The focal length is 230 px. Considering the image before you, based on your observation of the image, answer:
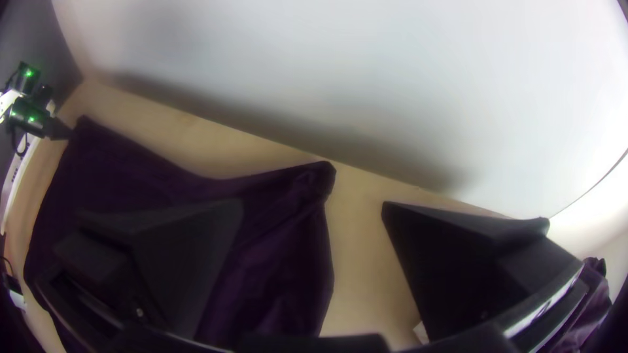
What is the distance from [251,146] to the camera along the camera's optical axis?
28.7 cm

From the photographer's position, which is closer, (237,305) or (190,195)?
(237,305)

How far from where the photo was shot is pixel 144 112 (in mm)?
316

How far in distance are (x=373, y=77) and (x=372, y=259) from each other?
236mm

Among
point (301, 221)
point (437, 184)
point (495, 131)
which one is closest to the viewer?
point (301, 221)

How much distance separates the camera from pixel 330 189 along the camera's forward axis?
25.8 centimetres

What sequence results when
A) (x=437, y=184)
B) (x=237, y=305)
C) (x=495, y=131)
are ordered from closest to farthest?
(x=237, y=305), (x=495, y=131), (x=437, y=184)

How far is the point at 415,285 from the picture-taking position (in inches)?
2.78

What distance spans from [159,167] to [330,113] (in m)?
0.286

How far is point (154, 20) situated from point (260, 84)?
0.281 meters

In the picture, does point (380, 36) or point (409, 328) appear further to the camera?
point (380, 36)

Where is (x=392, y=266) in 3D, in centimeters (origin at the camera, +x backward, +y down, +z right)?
(-20.9, 12.6, 8.4)

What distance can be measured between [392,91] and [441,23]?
0.422 ft

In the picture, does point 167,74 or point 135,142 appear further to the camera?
point 167,74

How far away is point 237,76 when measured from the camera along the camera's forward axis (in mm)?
379

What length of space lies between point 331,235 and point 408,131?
0.734 ft

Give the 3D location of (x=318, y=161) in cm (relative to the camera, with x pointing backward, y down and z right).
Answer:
(-28.0, 1.4, 0.4)

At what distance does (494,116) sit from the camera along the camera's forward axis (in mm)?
257

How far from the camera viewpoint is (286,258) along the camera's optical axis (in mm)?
207

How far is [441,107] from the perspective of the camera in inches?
11.47

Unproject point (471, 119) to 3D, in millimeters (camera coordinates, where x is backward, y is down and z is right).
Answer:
(-282, -47, 240)

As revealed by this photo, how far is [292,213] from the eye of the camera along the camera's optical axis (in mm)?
230

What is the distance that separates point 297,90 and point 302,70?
43 millimetres
